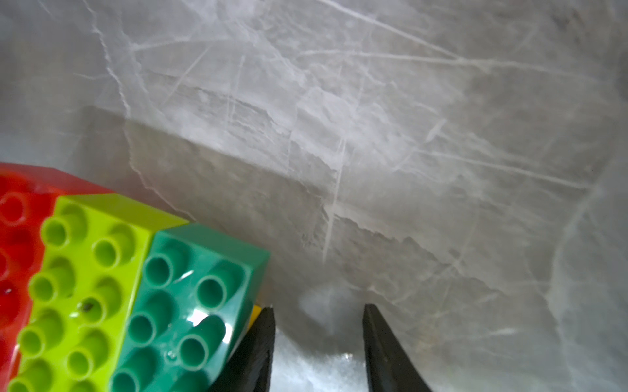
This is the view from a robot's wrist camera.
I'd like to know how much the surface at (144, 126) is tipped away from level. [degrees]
0°
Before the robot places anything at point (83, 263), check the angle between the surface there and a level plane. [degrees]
4°
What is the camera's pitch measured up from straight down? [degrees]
5°
